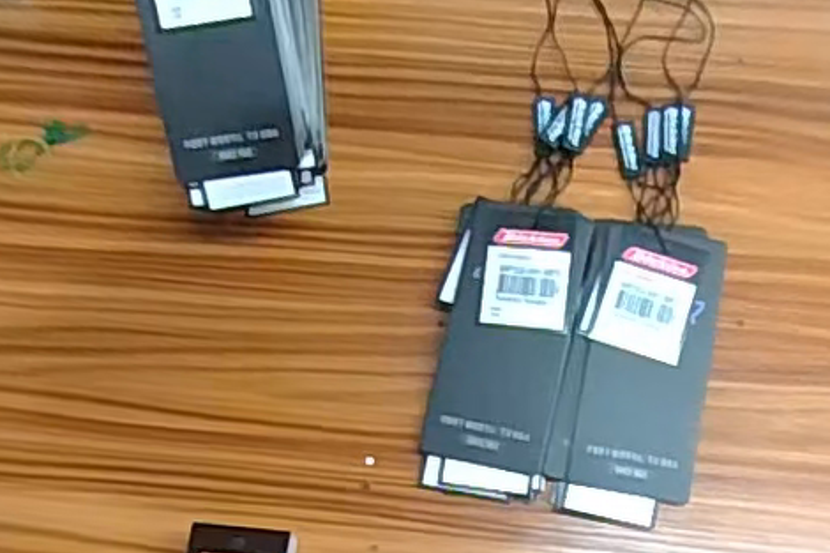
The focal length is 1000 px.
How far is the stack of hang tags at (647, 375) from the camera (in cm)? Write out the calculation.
Endpoints: (661, 225), (610, 522)
True size ≈ 12.1 cm
Apparent size = √((661 - 610)² + (522 - 225)²) = 301 px
Distance = focal length × true size / apparent size = 1000 × 12.1 / 301 = 40.2 cm
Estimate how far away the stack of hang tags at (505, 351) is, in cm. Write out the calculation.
Endpoints: (524, 204), (472, 495)
True size ≈ 12.0 cm
Apparent size = √((524 - 472)² + (495 - 204)²) = 296 px
Distance = focal length × true size / apparent size = 1000 × 12.0 / 296 = 40.5 cm
